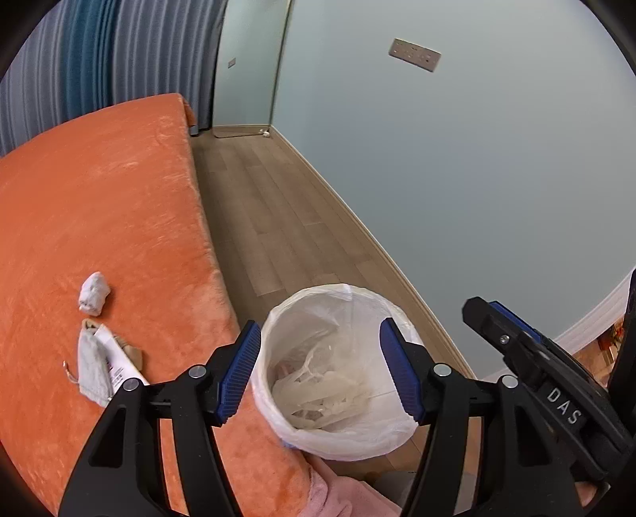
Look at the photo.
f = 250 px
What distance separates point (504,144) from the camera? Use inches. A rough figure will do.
~21 in.
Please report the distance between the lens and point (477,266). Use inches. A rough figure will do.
~29 in.
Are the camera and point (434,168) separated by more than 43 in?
No.
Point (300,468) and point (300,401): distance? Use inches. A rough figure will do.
~7 in.
